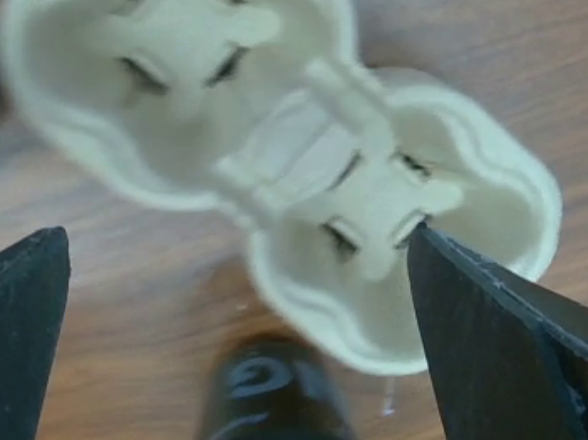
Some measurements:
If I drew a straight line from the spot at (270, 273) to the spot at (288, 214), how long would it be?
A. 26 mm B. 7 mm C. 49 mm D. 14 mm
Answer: A. 26 mm
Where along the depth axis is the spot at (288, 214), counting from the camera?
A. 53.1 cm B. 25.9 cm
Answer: B. 25.9 cm
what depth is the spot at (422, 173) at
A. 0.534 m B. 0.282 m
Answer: B. 0.282 m
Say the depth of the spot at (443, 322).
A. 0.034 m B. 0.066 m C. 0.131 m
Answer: C. 0.131 m
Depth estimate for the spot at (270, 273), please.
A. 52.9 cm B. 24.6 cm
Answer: B. 24.6 cm
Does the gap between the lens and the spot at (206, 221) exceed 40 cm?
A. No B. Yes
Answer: A. No
